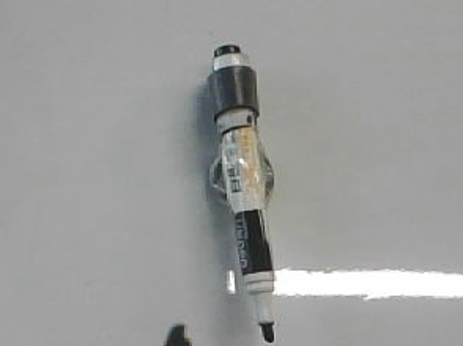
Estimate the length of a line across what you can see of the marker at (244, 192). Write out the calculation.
Physical size ≈ 13.6 cm
Opposite edges: (219, 47), (270, 342)
Apparent size = √((270 − 219)² + (342 − 47)²) = 299 px
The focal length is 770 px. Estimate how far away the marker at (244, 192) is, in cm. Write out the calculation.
Distance = focal length × physical size / apparent size = 770 × 13.6 / 299 = 35.0 cm
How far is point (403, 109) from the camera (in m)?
0.374
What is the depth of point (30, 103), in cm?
37.7
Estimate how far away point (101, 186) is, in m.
0.371
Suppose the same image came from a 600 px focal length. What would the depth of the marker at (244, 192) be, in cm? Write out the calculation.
Distance = focal length × physical size / apparent size = 600 × 13.6 / 299 = 27.3 cm
